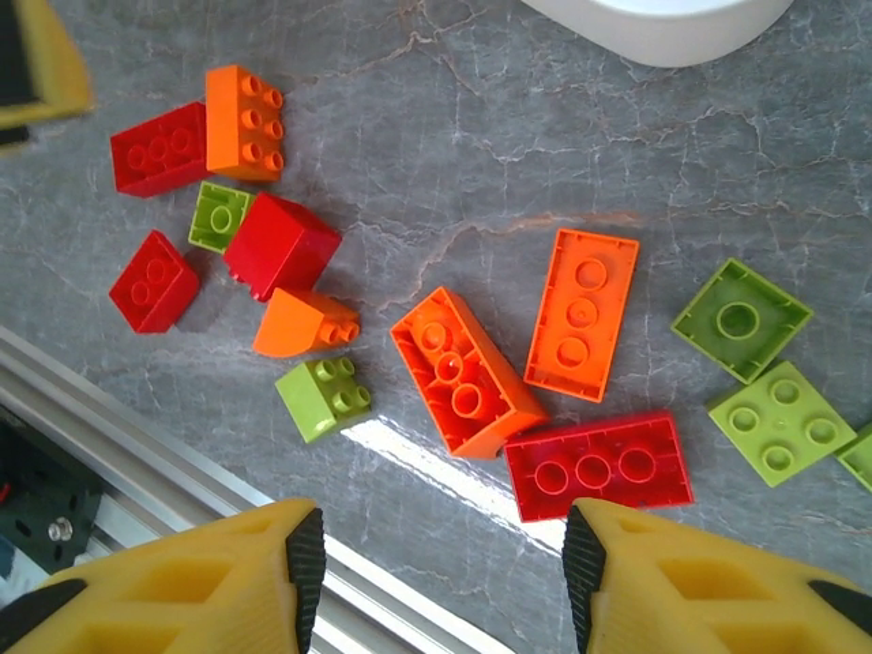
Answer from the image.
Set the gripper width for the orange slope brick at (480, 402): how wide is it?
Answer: Approximately 3.7 cm.
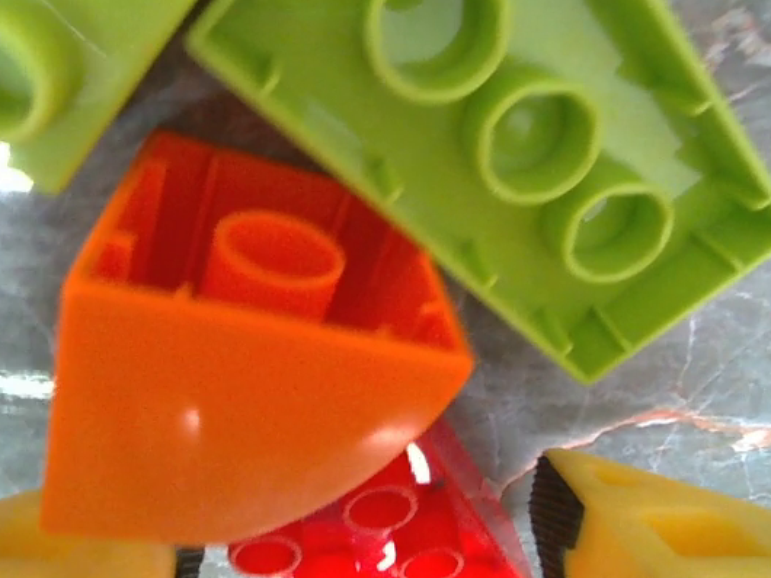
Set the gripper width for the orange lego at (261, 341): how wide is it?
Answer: Approximately 3.1 cm.
